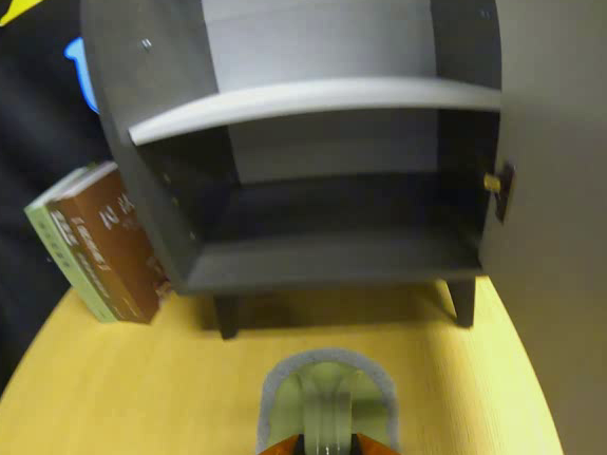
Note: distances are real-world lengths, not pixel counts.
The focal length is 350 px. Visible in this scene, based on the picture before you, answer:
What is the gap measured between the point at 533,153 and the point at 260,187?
1.608ft

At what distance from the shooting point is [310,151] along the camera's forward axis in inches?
24.06

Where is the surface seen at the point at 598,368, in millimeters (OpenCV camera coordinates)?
(175, 84, 132)

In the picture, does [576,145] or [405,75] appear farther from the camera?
[405,75]

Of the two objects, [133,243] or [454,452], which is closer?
[454,452]

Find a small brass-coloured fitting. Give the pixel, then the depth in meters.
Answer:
(492, 182), 0.290 meters

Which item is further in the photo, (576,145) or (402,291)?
(402,291)

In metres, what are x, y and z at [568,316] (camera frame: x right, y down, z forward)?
(0.177, 0.058, 0.175)

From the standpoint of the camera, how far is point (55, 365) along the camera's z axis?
0.455 metres

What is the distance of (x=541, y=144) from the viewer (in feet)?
0.674

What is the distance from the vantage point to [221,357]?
44.0 centimetres

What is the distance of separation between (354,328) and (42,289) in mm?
907

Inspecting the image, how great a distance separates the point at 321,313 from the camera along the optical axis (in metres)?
0.489

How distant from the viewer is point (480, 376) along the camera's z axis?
13.41 inches

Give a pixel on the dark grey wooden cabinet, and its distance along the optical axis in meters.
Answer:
(144, 103), 0.340 meters

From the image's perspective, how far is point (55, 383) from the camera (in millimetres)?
417

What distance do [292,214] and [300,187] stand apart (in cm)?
10.1

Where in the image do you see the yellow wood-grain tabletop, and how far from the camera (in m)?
[122, 419], 0.353 m

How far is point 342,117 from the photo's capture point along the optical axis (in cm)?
56.4

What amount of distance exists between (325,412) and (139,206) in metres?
0.321
